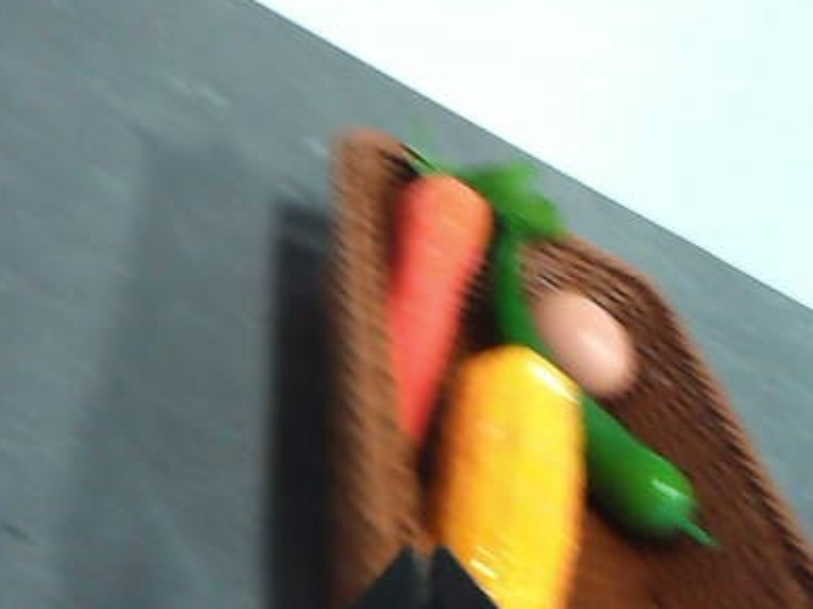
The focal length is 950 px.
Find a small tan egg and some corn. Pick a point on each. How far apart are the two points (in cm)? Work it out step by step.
Small tan egg: at (585, 339), depth ~ 44.0 cm
Corn: at (509, 460), depth ~ 30.1 cm
Difference across the image ~ 6.1 cm
Depth difference = 44.0 - 30.1 = 13.9 cm
Distance = sqrt(difference across the image**2 + depth difference**2) = sqrt(6.1**2 + 13.9**2) = 15.2 cm
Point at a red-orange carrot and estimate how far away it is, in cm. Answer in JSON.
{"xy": [444, 219], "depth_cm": 39.1}
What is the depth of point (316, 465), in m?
0.340
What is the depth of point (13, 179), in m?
0.367
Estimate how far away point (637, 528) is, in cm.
37.5
